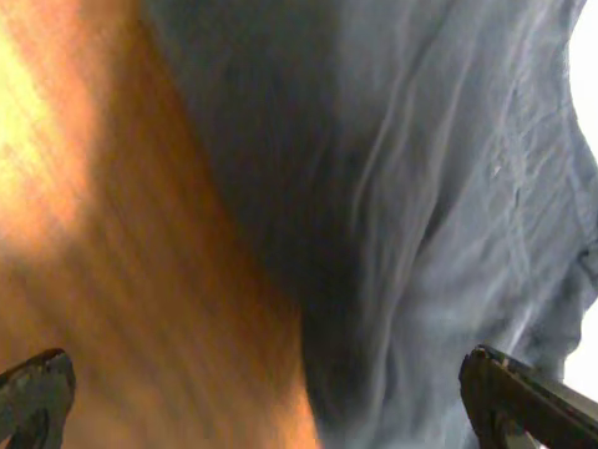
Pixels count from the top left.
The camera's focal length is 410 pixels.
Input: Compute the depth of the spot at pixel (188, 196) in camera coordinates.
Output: The depth is 129 millimeters.
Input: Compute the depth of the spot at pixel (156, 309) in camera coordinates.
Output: The depth is 124 millimeters.
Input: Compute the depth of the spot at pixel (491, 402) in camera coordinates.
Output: The depth is 87 millimeters.
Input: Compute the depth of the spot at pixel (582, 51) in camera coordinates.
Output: The depth is 237 millimeters.
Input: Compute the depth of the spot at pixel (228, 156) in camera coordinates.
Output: The depth is 136 millimeters.
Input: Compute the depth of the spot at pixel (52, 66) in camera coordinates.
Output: The depth is 100 millimeters.
